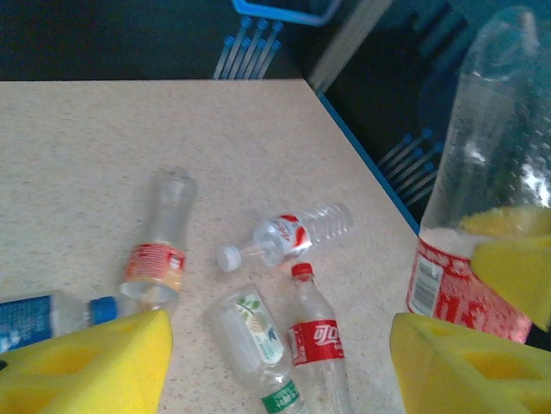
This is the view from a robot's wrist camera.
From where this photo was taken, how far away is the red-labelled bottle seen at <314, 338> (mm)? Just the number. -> 394
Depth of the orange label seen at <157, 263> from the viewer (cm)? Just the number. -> 35.2
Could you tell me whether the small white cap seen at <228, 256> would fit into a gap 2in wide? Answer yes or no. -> yes
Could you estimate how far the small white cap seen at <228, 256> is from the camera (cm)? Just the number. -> 41.2
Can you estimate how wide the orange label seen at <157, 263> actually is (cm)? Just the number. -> 5.7
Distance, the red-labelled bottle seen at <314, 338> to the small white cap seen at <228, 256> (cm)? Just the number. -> 14.1
